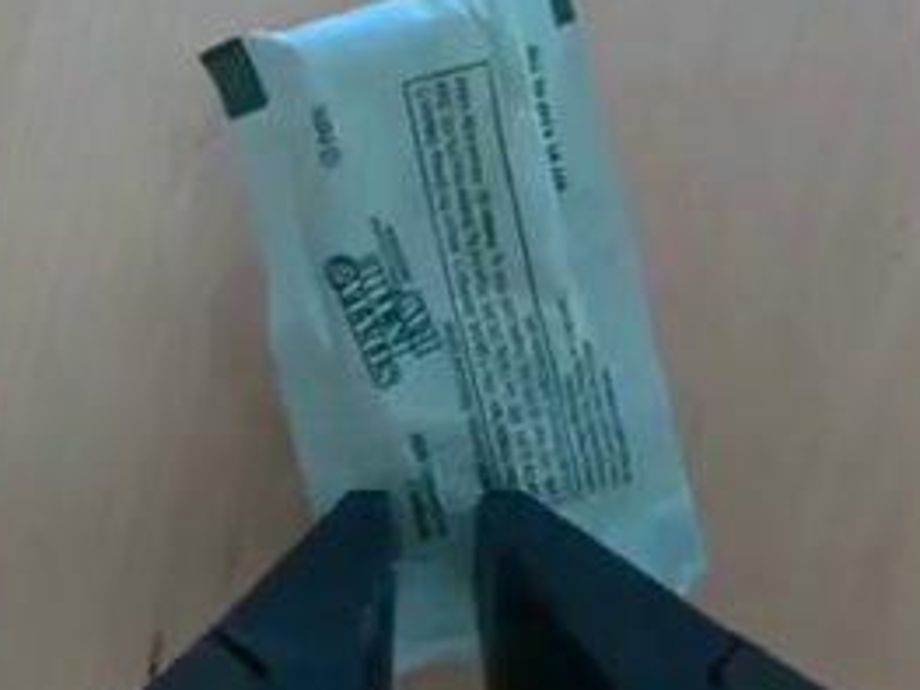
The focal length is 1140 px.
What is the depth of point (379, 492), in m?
0.089
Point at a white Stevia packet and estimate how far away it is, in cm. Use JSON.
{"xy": [463, 316], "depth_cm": 8.8}
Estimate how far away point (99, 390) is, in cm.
9.4
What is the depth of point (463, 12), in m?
0.087
